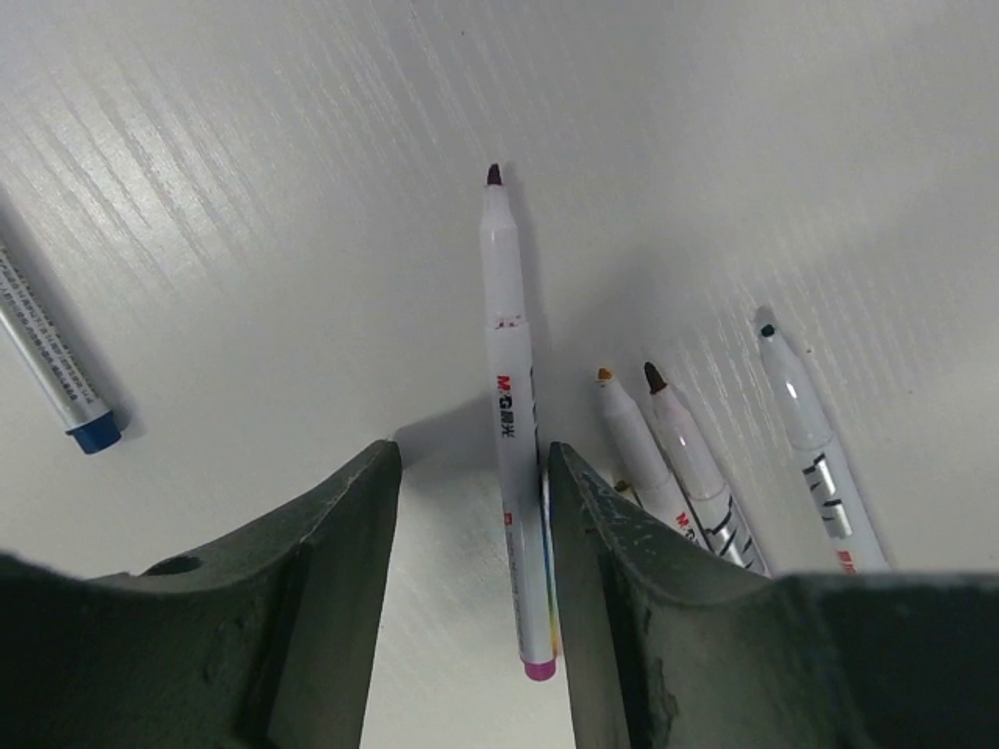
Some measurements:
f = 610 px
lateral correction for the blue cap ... Left.
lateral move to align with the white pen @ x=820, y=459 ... Right: 7.3 cm.
